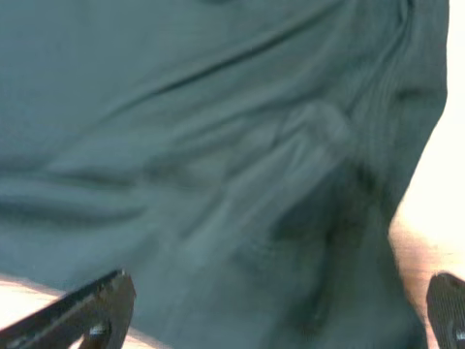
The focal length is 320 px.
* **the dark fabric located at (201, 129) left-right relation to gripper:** left
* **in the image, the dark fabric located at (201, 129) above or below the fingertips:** above
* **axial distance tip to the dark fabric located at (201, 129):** 0.163 m
